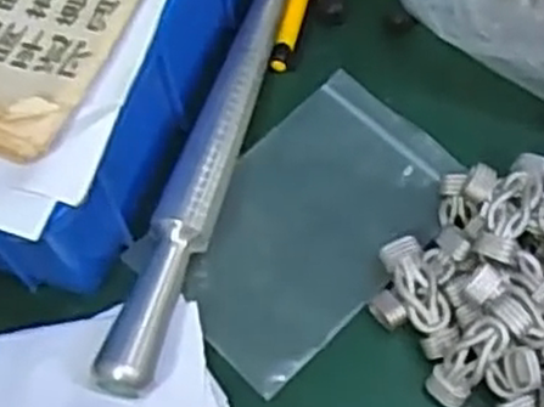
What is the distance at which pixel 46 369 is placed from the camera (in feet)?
1.045

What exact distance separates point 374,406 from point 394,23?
6.47 inches

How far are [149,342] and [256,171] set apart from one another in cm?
8.7

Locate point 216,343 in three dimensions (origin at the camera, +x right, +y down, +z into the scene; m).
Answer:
(-0.021, 0.052, 0.331)

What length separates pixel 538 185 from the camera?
31.7 centimetres

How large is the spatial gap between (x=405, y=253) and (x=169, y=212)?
0.292ft

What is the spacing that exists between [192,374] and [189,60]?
0.125m

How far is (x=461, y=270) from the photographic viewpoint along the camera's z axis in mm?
323

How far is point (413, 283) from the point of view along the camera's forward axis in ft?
1.056

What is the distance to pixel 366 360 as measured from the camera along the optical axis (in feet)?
1.056

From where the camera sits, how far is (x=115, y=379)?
0.983ft

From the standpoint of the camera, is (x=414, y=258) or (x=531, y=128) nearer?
(x=414, y=258)

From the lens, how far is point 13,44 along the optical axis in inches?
11.07

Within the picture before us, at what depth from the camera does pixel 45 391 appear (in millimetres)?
315

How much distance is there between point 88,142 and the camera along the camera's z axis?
0.269 m

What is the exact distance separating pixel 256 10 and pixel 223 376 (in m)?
0.156

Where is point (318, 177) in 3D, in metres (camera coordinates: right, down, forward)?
(0.019, -0.010, 0.357)

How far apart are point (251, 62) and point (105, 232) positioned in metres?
0.096

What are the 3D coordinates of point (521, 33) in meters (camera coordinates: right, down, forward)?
(0.099, -0.068, 0.346)
